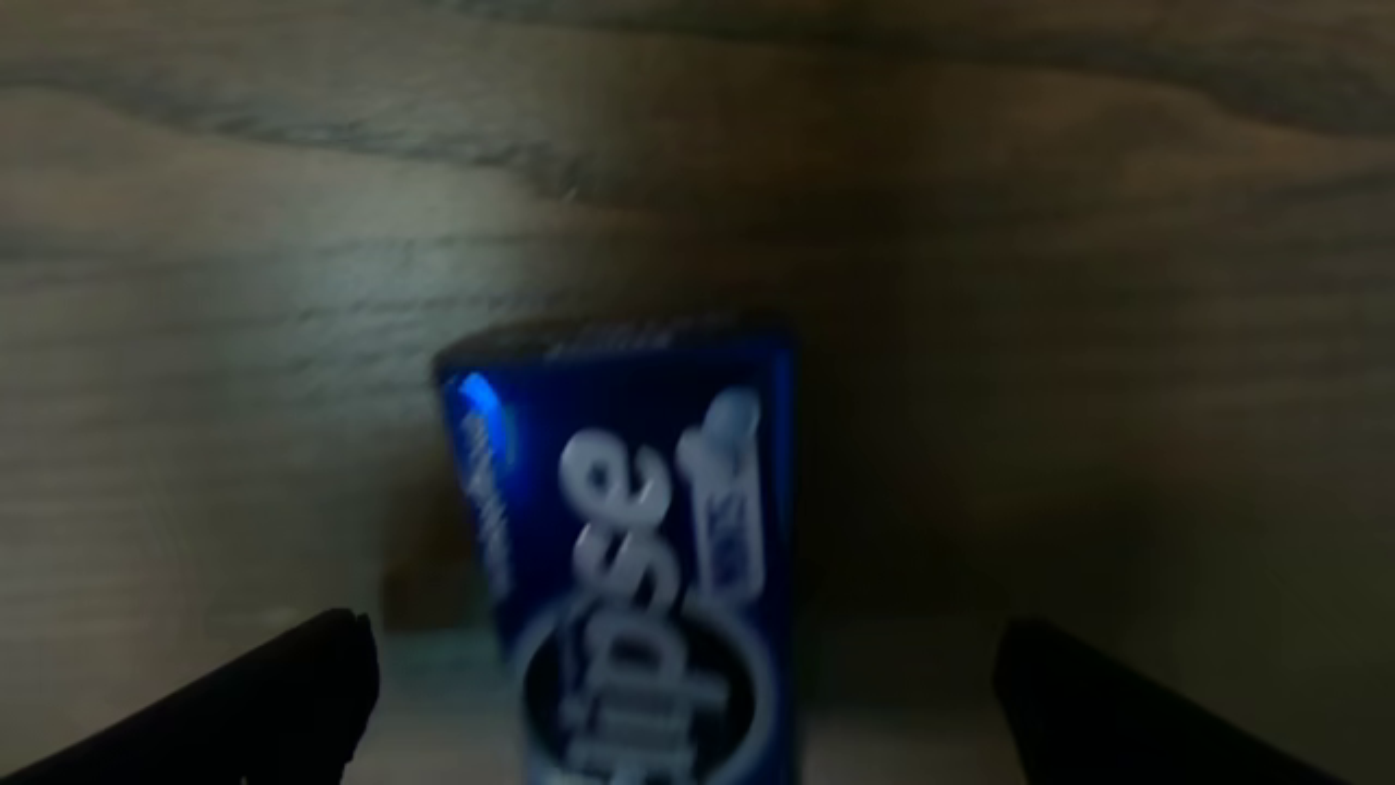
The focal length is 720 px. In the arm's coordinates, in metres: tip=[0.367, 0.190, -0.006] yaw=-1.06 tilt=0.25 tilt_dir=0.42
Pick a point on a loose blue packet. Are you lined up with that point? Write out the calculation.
Loose blue packet: pixel (633, 544)
Where the gripper would land: (696, 618)
Gap right in the picture ≈ -0.007 m
Gap up in the picture ≈ 0.020 m
Picture right, in the arm's axes = (cos(yaw), sin(yaw)) = (cos(-1.06), sin(-1.06)) = (0.489, -0.872)
Picture up, in the arm's axes = (-sin(yaw), cos(yaw)) = (0.872, 0.489)
Move = gap right * picture right + gap up * picture up = -0.007 * (0.489, -0.872) + 0.020 * (0.872, 0.489) = (0.014, 0.016) m
New position = tip + move = (0.367, 0.190) + (0.014, 0.016) = (0.381, 0.206) m
Distance to move = sqrt(0.014^2 + 0.016^2) = 0.021 m
Lined up (within 0.02 m)? 0.021 >= 0.02, so no
